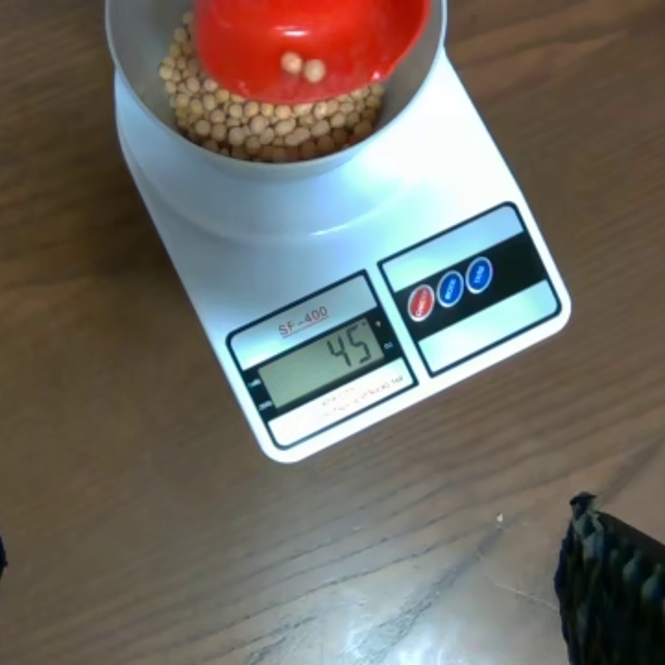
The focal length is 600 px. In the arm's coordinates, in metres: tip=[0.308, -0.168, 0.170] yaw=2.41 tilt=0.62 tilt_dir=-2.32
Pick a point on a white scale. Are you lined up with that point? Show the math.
White scale: at (333, 278)
Going straight down, the gripper lands at: (274, 471)
Offset right in the image ≈ 0.025 m
Offset up in the image ≈ 0.083 m
Image right, in the arm's axes = (cos(yaw), sin(yaw)) = (cos(2.41), sin(2.41)) = (-0.744, 0.668)
Image up, in the arm's axes = (-sin(yaw), cos(yaw)) = (-0.668, -0.744)
Move = offset right · image right + offset up · image up = 0.025 · (-0.744, 0.668) + 0.083 · (-0.668, -0.744) = (-0.074, -0.045) m
New position = tip + move = (0.308, -0.168) + (-0.074, -0.045) = (0.234, -0.213) m
Length of the move = √((-0.074)² + (-0.045)²) = 0.087 m
Lined up (within 0.02 m)? 0.087 ≥ 0.02, so no
